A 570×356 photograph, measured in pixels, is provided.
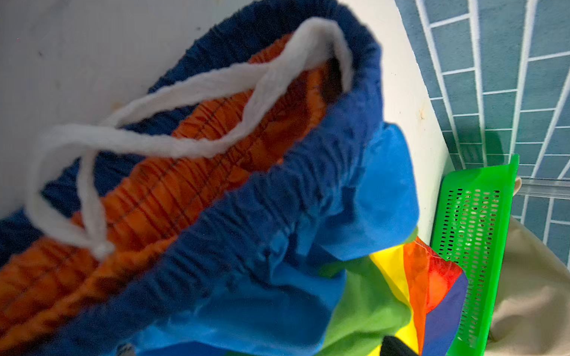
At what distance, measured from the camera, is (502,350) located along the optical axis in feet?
1.393

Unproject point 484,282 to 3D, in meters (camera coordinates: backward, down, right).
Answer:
(-0.432, 0.160, 0.320)

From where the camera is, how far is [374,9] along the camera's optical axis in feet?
0.762

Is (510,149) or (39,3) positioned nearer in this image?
(39,3)

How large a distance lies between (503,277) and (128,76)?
59.4 centimetres

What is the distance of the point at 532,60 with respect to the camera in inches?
13.04

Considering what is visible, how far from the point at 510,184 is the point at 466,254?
4.86 inches

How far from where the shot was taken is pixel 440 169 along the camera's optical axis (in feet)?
1.719

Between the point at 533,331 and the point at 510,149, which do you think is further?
the point at 510,149

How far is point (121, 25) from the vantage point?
8.1 cm

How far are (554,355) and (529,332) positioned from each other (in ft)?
0.110

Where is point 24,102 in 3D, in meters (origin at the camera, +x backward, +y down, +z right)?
(-0.063, -0.020, -0.071)

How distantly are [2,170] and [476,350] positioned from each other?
0.588 metres

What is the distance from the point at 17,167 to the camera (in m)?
0.062

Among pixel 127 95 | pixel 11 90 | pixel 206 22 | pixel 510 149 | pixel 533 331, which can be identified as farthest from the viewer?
pixel 510 149

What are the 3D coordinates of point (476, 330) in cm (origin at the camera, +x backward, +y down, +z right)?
(-42.4, 23.1, 30.7)

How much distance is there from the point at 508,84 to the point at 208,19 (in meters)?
0.422

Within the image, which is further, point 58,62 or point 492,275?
point 492,275

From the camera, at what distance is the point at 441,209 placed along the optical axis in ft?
1.684

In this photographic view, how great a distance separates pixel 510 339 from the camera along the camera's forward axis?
0.426m

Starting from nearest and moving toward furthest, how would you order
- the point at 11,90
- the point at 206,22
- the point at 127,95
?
1. the point at 11,90
2. the point at 127,95
3. the point at 206,22

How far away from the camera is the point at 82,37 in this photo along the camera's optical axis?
0.239 ft

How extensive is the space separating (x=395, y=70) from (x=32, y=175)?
302 millimetres
